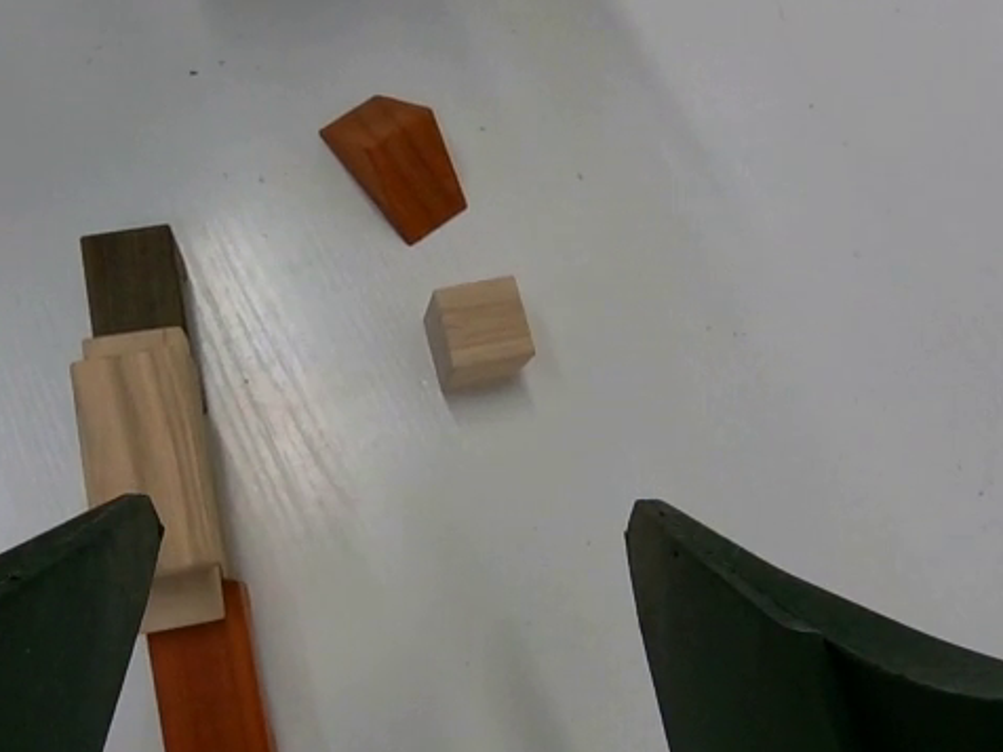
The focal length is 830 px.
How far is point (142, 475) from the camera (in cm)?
21.3
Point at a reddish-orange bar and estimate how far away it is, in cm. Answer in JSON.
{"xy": [209, 713], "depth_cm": 24.3}
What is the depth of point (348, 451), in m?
0.295
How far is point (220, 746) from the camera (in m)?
0.242
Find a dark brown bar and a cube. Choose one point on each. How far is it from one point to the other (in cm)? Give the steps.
Dark brown bar: at (135, 281), depth ≈ 26.9 cm
Cube: at (479, 331), depth ≈ 28.0 cm
Offset across the image ≈ 11.4 cm
Depth offset = 28.0 - 26.9 = 1.1 cm
Total distance = sqrt(offset across the image^2 + depth offset^2) = sqrt(11.4^2 + 1.1^2) = 11.5 cm
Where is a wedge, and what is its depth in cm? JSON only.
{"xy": [395, 165], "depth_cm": 29.7}
